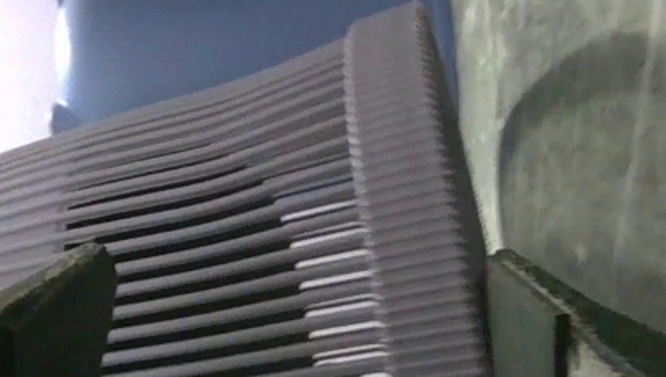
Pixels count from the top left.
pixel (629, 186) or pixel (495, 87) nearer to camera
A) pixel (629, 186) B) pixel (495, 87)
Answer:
A
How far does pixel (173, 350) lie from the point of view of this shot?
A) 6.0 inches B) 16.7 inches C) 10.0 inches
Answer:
A
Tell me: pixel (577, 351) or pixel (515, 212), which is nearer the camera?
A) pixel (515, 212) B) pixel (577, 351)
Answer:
B
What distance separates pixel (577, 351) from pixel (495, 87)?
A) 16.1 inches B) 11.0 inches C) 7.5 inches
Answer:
B
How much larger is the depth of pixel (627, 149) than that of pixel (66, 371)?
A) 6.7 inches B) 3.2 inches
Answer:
B
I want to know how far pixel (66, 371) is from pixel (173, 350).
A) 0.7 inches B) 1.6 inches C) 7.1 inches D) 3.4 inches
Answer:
B
